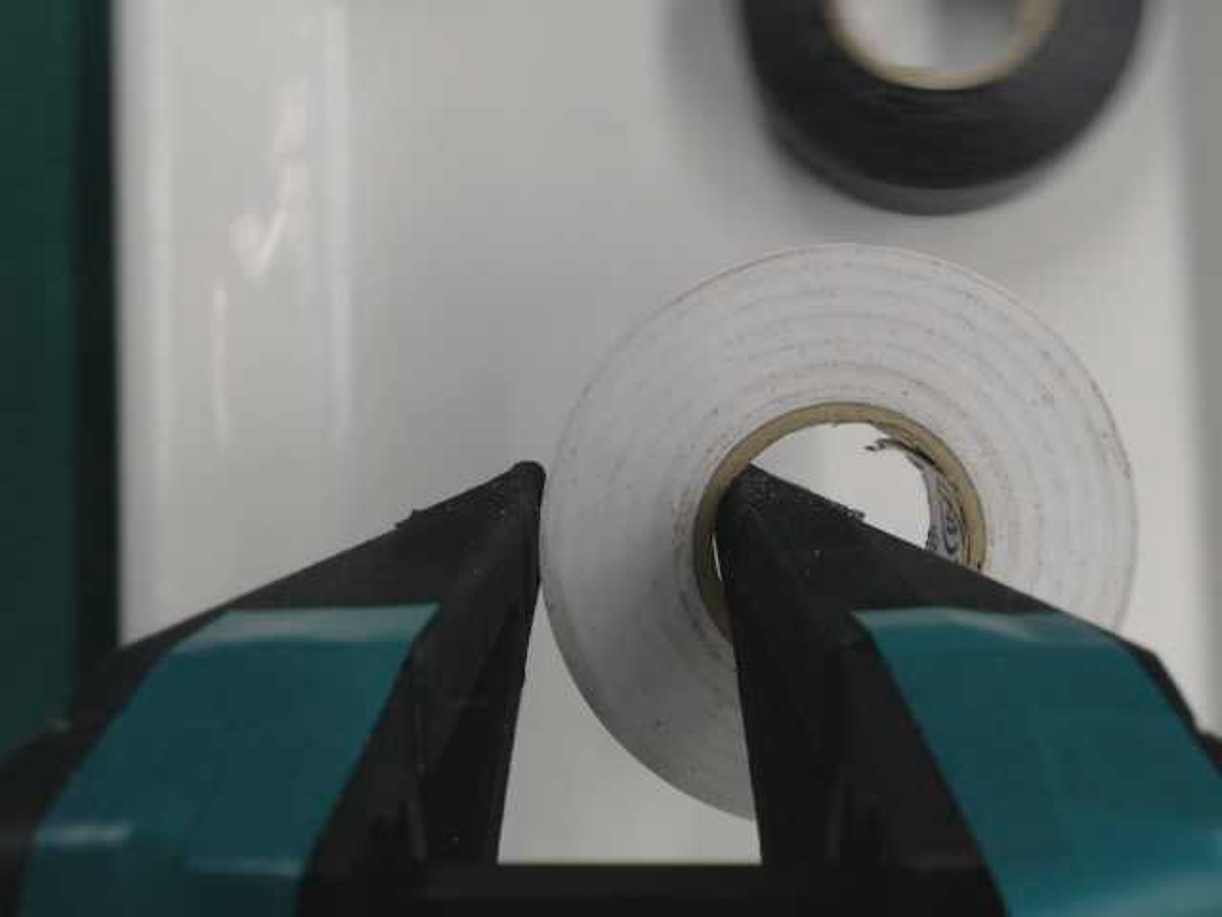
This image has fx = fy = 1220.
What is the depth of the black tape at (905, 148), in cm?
20.2
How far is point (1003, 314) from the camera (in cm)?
13.1
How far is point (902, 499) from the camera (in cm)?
22.0
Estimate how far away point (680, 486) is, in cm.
13.5
